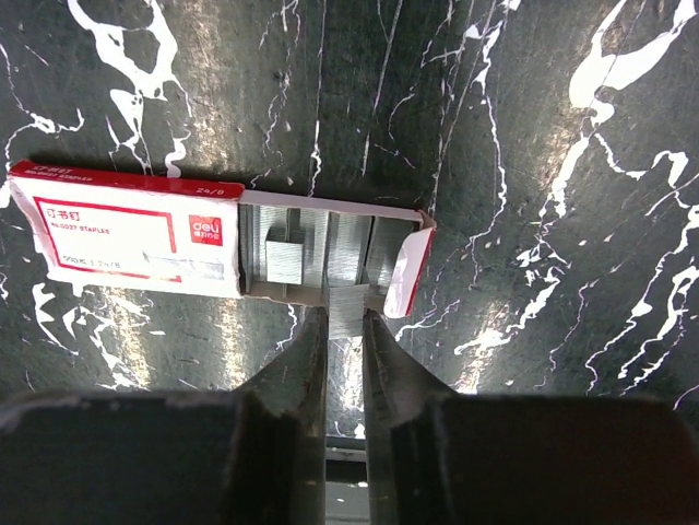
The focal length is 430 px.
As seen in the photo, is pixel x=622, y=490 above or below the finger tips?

below

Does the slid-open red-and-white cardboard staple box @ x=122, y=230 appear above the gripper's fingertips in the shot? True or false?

true

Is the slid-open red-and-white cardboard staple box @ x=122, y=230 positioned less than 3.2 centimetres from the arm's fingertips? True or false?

false

